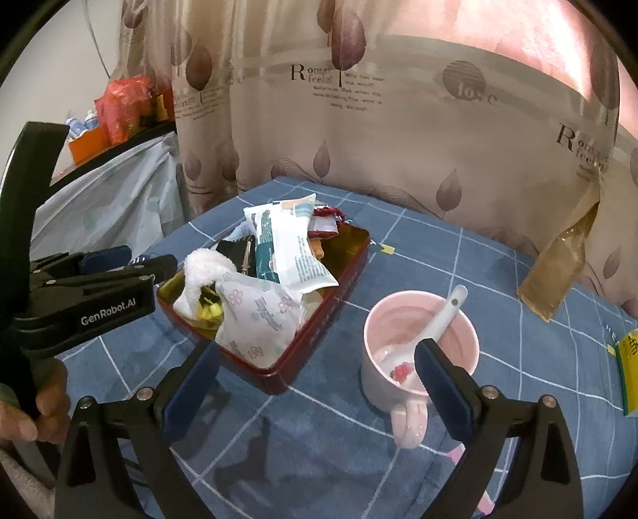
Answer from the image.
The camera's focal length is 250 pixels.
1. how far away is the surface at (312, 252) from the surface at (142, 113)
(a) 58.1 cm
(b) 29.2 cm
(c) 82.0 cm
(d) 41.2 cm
(c)
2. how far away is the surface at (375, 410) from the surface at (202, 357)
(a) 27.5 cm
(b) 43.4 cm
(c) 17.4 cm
(c)
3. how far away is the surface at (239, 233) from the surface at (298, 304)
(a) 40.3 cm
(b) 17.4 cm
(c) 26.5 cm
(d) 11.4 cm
(b)
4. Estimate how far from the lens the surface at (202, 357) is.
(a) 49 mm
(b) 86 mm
(b)
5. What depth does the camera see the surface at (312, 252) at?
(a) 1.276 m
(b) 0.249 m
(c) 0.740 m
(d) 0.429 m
(b)
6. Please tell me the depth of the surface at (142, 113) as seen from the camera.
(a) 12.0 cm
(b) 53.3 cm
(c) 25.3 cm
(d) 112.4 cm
(b)
